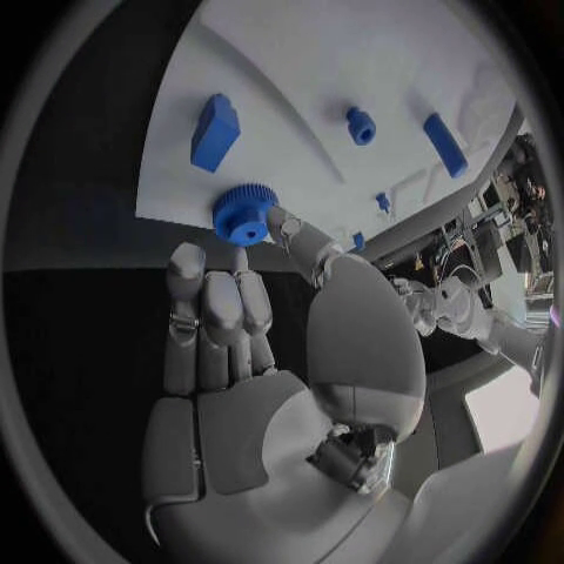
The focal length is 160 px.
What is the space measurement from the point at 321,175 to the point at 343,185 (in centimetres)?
3.3

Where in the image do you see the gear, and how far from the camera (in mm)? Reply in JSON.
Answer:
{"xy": [244, 214], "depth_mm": 117}

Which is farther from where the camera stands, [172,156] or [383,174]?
[383,174]

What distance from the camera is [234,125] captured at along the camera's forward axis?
0.049 meters

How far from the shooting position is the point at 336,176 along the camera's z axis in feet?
0.411

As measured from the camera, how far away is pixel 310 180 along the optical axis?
0.123m

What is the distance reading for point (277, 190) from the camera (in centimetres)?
12.6

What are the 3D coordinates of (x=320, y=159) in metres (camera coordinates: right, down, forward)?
(0.033, -0.075, 0.104)

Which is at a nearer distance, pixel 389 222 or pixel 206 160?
pixel 206 160

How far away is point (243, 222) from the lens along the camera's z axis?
11.6 centimetres

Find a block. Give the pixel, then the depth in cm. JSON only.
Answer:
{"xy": [215, 132], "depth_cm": 4.6}

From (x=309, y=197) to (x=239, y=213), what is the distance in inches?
2.83

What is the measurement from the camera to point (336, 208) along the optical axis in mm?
174

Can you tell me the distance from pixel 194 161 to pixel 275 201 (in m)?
0.078

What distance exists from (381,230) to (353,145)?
280mm

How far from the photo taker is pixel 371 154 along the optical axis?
9.7 centimetres

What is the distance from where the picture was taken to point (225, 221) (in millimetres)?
120

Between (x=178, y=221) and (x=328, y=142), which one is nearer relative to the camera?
(x=328, y=142)

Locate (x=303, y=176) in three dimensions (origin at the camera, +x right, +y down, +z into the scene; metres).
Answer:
(0.022, -0.069, 0.118)
